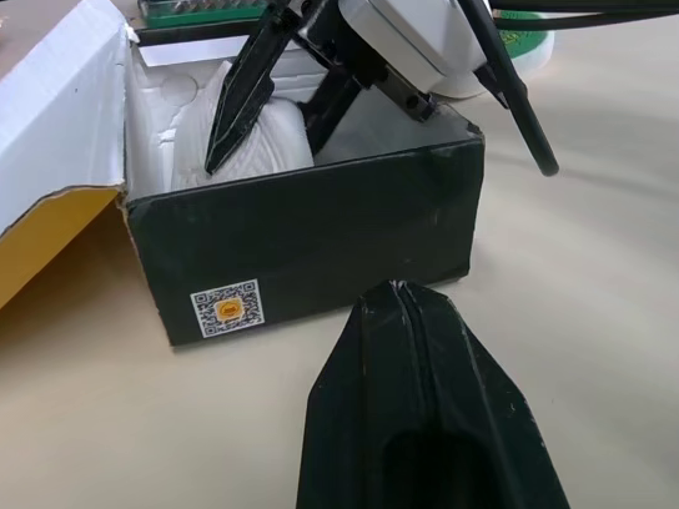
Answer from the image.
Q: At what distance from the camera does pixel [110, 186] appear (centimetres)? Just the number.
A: 15.4
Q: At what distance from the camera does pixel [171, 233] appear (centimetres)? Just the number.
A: 16.5
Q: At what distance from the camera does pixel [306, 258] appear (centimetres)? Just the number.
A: 18.9
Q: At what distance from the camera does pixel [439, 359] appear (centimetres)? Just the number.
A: 6.7
